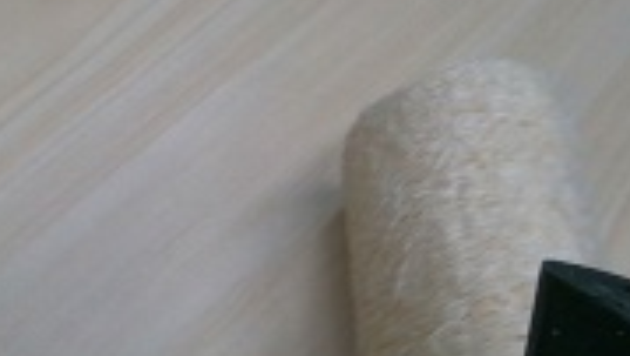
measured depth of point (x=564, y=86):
25.1 centimetres
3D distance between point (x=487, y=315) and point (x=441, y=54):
12.6 centimetres
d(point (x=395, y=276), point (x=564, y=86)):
12.6 centimetres
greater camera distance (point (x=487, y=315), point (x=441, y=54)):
point (x=441, y=54)
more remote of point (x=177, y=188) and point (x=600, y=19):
point (x=600, y=19)
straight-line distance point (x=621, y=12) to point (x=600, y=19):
1.0 centimetres
